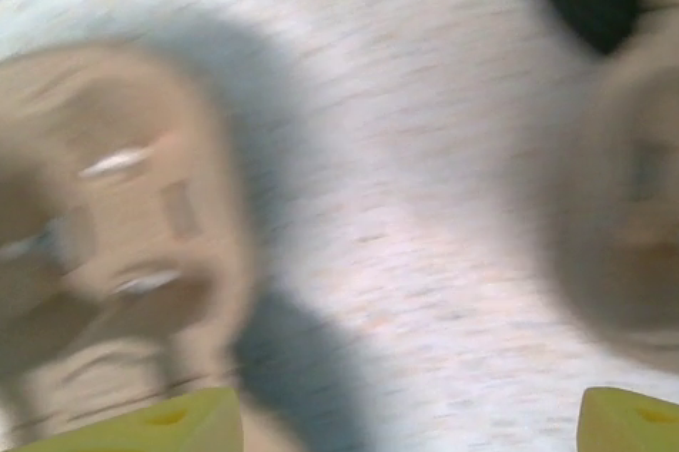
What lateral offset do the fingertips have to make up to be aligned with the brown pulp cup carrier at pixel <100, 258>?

Left 11 cm

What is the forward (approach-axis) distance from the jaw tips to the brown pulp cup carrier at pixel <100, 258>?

11 cm

